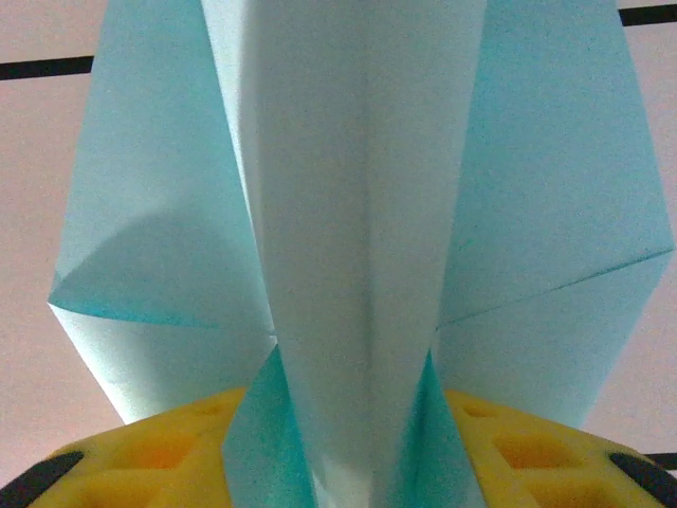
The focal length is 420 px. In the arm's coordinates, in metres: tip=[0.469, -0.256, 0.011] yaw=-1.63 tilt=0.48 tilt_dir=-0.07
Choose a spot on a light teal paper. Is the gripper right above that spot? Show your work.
Light teal paper: pixel (264, 459)
Spot straight below the gripper: (342, 408)
Error right in the picture ≈ -0.014 m
Error up in the picture ≈ -0.004 m
Picture right, in the arm's axes = (cos(yaw), sin(yaw)) = (cos(-1.63), sin(-1.63)) = (-0.059, -0.998)
Picture up, in the arm's axes = (-sin(yaw), cos(yaw)) = (0.998, -0.059)
Move = error right * picture right + error up * picture up = -0.014 * (-0.059, -0.998) + (-0.004) * (0.998, -0.059) = (-0.003, 0.014) m
New position = tip + move = (0.469, -0.256) + (-0.003, 0.014) = (0.466, -0.242) m
Distance to move = sqrt((-0.003)^2 + 0.014^2) = 0.014 m
Lined up (within 0.02 m)? 0.014 < 0.02, so yes
